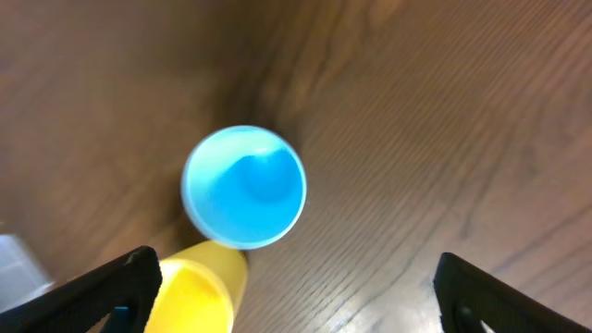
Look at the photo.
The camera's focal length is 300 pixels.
- Looking at this frame, how far are the fingertips from the blue bowl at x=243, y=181?
- 17.6 cm
